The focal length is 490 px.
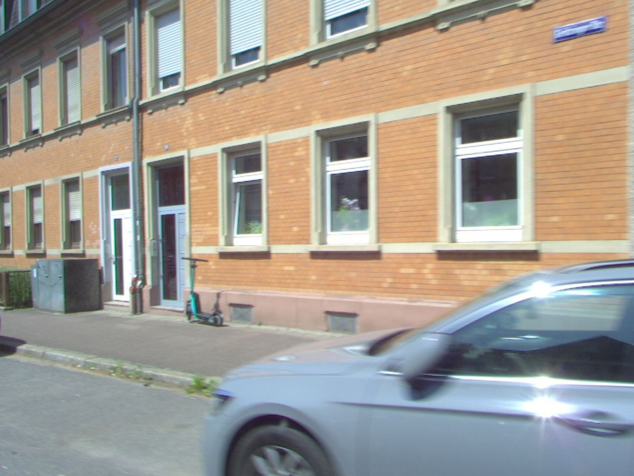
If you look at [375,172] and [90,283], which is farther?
[90,283]

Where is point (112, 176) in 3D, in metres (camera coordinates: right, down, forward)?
(-5.12, -1.49, 12.77)

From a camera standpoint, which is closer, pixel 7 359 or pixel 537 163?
pixel 537 163

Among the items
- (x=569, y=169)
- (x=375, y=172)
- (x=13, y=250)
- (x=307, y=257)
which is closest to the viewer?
(x=569, y=169)

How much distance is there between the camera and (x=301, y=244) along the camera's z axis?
8.62m

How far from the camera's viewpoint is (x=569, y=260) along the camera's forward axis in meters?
5.84

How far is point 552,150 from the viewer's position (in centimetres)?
599

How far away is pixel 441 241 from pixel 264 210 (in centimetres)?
363

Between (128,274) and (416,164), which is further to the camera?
(128,274)

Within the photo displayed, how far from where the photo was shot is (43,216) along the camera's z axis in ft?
50.1

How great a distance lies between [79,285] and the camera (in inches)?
488

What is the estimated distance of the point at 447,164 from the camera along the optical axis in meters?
6.90

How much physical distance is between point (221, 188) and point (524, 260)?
607 cm

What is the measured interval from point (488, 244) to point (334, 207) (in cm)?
303

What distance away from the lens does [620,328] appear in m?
2.88

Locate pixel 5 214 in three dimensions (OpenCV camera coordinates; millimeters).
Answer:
(-10624, -763, 17582)

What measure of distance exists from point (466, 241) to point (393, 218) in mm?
1176

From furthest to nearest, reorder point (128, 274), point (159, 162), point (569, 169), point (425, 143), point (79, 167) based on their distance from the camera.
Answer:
point (79, 167) > point (128, 274) > point (159, 162) > point (425, 143) > point (569, 169)

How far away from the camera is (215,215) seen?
10.1 meters

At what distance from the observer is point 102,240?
12906 millimetres

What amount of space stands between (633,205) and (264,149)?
6093mm

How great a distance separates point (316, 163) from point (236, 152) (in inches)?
82.2

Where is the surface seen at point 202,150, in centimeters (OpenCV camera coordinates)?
(-236, -174, 1035)
